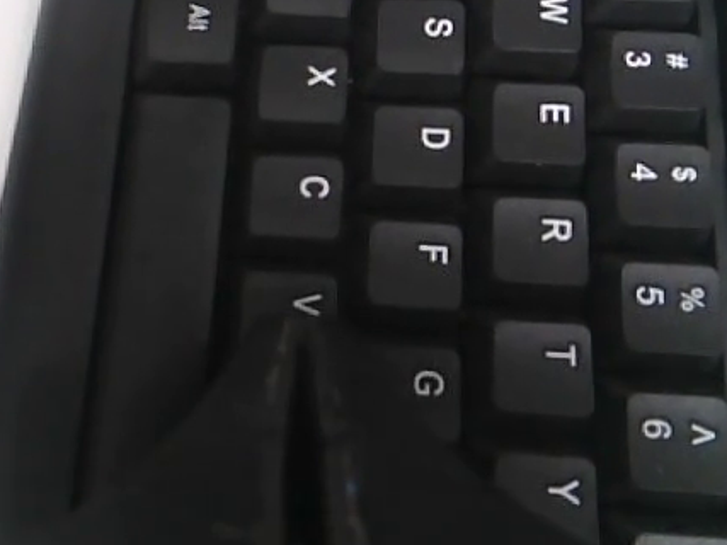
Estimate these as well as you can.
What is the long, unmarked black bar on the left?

The space bar

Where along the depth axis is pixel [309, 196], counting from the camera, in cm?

around 13.3cm

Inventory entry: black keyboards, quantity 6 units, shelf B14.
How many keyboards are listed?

The entry lists 6 units.

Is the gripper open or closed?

Nearly closed

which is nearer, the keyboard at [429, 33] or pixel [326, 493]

pixel [326, 493]

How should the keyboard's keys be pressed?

Gently, one at a time

